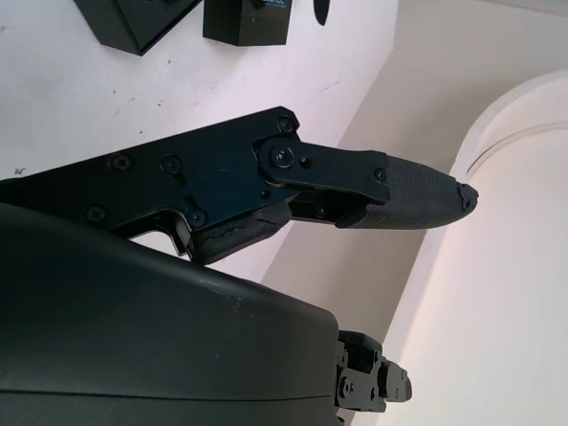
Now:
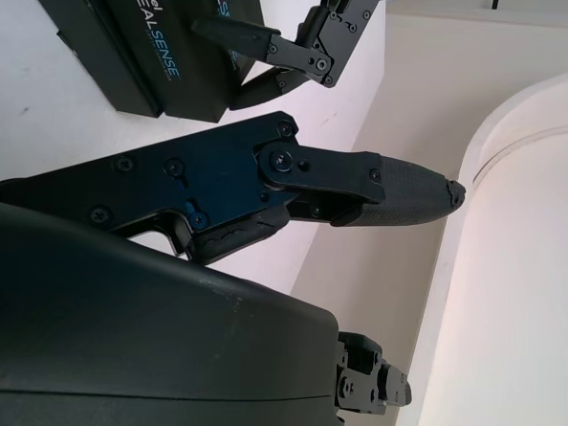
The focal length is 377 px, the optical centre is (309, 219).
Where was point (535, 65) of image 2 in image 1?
[546, 56]
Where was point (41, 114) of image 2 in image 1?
[14, 33]
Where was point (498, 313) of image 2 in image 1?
[476, 300]
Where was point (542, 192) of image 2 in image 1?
[535, 186]
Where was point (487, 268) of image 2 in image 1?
[471, 255]
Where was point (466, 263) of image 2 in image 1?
[451, 248]
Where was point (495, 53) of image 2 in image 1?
[508, 39]
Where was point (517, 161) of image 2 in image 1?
[515, 152]
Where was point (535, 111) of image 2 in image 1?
[539, 103]
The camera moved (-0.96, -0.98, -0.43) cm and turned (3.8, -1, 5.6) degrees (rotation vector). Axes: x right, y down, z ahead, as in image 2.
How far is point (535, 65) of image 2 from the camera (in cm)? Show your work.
Match in image 1: (546, 56)
Lens distortion: small
With the camera's turn undone = (546, 56) rotated by (-3.8, 1, -5.6) degrees = (533, 61)
Parallax in y = 61 - 65 = -4 px, too small to triangulate
Depth by eye ≈ 124.2 cm
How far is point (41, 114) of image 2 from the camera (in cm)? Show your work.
Match in image 1: (14, 33)
Lens distortion: small
With the camera's turn undone = (14, 33) rotated by (-3.8, 1, -5.6) degrees = (17, 93)
Parallax in x = 17 - 41 = -24 px
Pixels from centre = 17 - 309 = -292 px
Depth = (focal length × move right - pixels from centre × move ahead) / parallax = (377 × (-0.96) - (-292) × (-0.43)) / (-24) = (-361.92 - 125.56) / (-24) = -487.48 / (-24) = 20.3 cm
